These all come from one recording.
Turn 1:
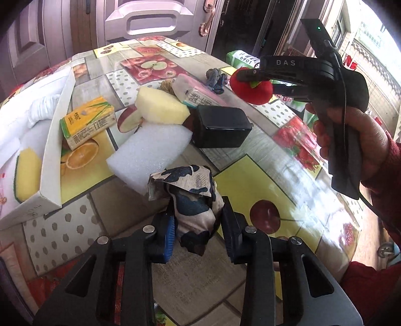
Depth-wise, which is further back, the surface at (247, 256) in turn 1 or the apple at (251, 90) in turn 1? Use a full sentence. Checking the surface at (247, 256) in turn 1 against the apple at (251, 90) in turn 1, the farther from the camera turns out to be the apple at (251, 90) in turn 1.
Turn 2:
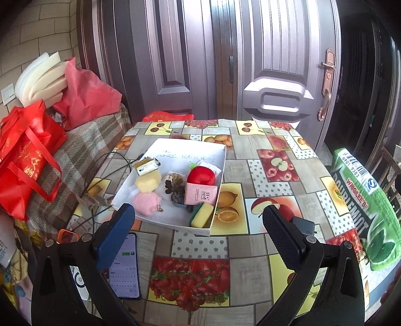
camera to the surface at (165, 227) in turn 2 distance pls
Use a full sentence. Relative to the camera, the surface at (165, 227) in turn 2 sits at a depth of 335 millimetres.
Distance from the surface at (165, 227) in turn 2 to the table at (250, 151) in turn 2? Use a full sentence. The estimated distance from the surface at (165, 227) in turn 2 to the table at (250, 151) in turn 2 is 393 millimetres.
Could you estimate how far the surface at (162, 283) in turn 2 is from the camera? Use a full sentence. The range from the camera to the surface at (162, 283) in turn 2 is 231 millimetres.
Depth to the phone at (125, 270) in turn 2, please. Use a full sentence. Judging by eye, the phone at (125, 270) in turn 2 is 242 millimetres from the camera.
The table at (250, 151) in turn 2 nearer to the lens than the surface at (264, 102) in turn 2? Yes.
